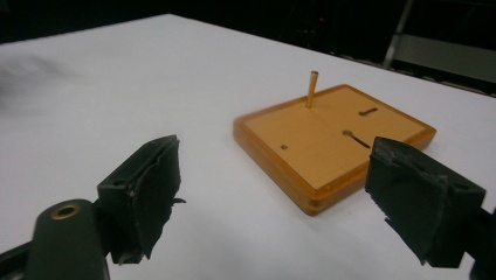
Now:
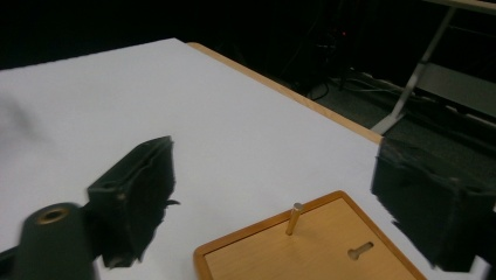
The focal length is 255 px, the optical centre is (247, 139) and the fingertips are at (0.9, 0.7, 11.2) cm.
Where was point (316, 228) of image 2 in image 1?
[330, 103]
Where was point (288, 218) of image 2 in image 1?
[305, 100]
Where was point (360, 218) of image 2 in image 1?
[364, 97]
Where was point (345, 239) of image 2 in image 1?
[355, 108]
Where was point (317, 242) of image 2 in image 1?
[333, 110]
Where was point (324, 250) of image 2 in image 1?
[339, 113]
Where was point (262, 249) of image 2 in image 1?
[289, 116]
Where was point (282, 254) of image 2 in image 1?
[306, 118]
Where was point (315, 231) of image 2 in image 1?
[330, 105]
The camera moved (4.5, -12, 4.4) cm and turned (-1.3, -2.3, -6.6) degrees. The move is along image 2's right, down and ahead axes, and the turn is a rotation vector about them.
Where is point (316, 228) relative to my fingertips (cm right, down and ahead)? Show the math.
Same point in image 1: (330, 103)
Lens distortion: small
With the camera's turn undone = (330, 103) rotated by (1.3, 2.3, 6.6) degrees = (346, 107)
Disparity in y = 107 - 228 = -121 px
Pixels from centre = 107 - 139 = -32 px
Depth = (focal length · move down - pixels from centre · move ahead) / disparity = (255 · (-12) - (-32) · 4.4) / (-121) = (-3060 - (-140.8)) / (-121) = -2919.2 / (-121) = 24.1 cm
Right of the camera = (x - centre x) · depth / focal length = (316 - 247) · 24.1 / 255 = 6.5 cm
Down from the camera = (y - centre y) · depth / focal length = (228 - 139) · 24.1 / 255 = 8.4 cm
Offset = (right, down, depth) - fingertips = (6.5, 8.4, 24.1) - (0.9, 0.7, 11.2) = (5.6, 7.7, 12.9) cm
Would closing now pinch that exact spot? no
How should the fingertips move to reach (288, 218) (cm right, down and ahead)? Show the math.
Same point in image 1: (305, 100)
Lens distortion: small
With the camera's turn undone = (305, 100) rotated by (1.3, 2.3, 6.6) degrees = (321, 101)
Disparity in y = 101 - 218 = -117 px
Pixels from centre = 101 - 139 = -38 px
Depth = (focal length · move down - pixels from centre · move ahead) / disparity = (255 · (-12) - (-38) · 4.4) / (-117) = (-3060 - (-167.2)) / (-117) = -2892.8 / (-117) = 24.7 cm
Right of the camera = (x - centre x) · depth / focal length = (288 - 247) · 24.7 / 255 = 4.0 cm
Down from the camera = (y - centre y) · depth / focal length = (218 - 139) · 24.7 / 255 = 7.7 cm
Offset = (right, down, depth) - fingertips = (4.0, 7.7, 24.7) - (0.9, 0.7, 11.2) = (3.1, 7.0, 13.5) cm
Would closing now pinch that exact spot? no
